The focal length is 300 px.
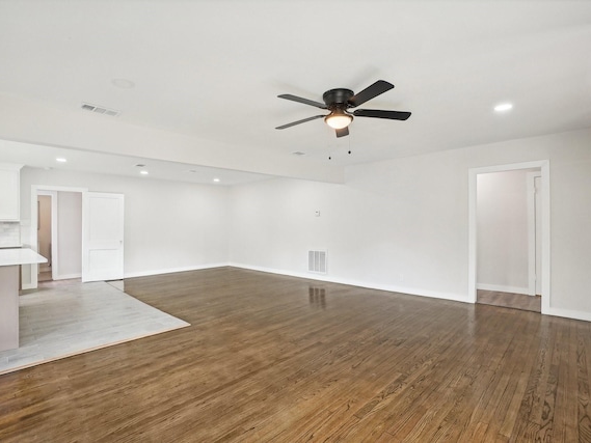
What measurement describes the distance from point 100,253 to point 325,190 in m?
5.76

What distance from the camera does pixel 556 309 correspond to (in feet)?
15.0

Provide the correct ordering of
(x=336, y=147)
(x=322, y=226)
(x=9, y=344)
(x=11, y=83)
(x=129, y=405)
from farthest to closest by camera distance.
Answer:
(x=322, y=226) → (x=336, y=147) → (x=9, y=344) → (x=11, y=83) → (x=129, y=405)

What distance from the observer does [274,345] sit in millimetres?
3466

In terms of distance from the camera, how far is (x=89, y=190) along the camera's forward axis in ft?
23.5

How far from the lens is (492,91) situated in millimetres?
3060

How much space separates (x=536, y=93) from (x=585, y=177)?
86.0 inches

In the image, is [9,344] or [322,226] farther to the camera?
[322,226]

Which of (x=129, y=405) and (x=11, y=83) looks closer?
(x=129, y=405)

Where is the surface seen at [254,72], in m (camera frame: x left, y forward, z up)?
(0.36, 2.62, 1.31)

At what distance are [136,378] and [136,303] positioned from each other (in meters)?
2.84

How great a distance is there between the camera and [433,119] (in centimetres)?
387

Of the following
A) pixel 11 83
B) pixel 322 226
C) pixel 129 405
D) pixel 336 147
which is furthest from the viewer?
pixel 322 226

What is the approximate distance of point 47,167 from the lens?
642 centimetres

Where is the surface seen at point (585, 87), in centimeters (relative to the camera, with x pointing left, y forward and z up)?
(-282, 299, 131)

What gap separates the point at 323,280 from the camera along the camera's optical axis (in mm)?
7342

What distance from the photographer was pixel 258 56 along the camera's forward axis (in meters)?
2.37

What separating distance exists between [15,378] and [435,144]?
615 centimetres

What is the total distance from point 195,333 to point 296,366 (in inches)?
61.9

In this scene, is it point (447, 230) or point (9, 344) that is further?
point (447, 230)

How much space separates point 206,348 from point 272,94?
2872 mm

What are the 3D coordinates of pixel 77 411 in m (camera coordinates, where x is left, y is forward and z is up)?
(1.64, 2.22, -1.43)

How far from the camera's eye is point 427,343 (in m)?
3.55
